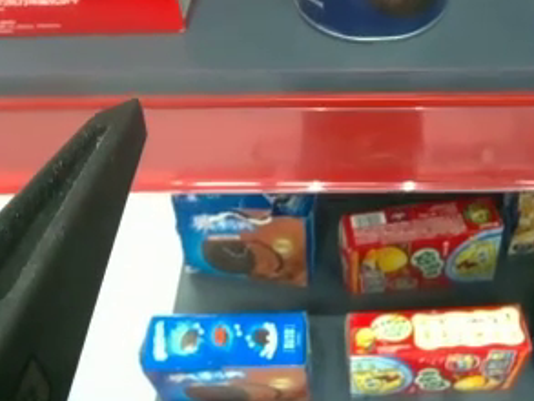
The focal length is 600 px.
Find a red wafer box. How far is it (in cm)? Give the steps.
Position in the image: (456, 350)
Edges: (351, 355), (531, 346)
Span in the image = sqrt((531 - 351)**2 + (355 - 346)**2) = 180 px
Actual span ~ 14.4 cm
Distance = focal length * actual span / span in the image = 600 * 14.4 / 180 = 48.0 cm
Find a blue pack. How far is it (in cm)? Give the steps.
Position in the image: (245, 232)
Edges: (183, 240), (312, 240)
Span in the image = 312 - 183 = 129 px
Actual span ~ 12.6 cm
Distance = focal length * actual span / span in the image = 600 * 12.6 / 129 = 58.6 cm
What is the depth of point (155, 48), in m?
0.238
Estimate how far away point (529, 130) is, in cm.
22.2
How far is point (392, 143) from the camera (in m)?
0.225
